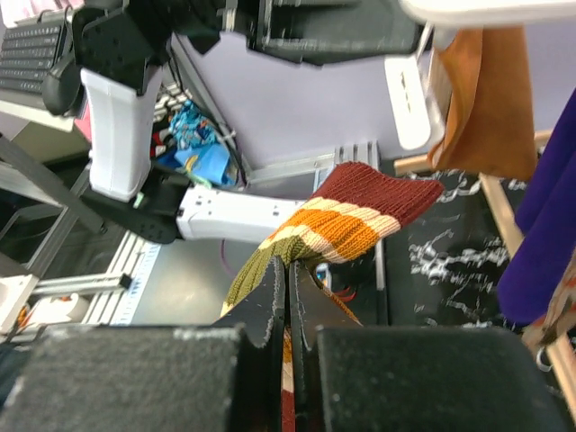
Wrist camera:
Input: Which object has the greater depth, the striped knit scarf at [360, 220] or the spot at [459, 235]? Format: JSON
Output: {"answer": "spot at [459, 235]"}
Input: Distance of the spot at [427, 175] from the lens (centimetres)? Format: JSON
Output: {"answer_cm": 63.5}
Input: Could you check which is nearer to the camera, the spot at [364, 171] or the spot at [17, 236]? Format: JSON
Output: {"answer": "spot at [364, 171]"}
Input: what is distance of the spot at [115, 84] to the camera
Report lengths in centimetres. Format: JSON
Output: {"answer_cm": 30.8}
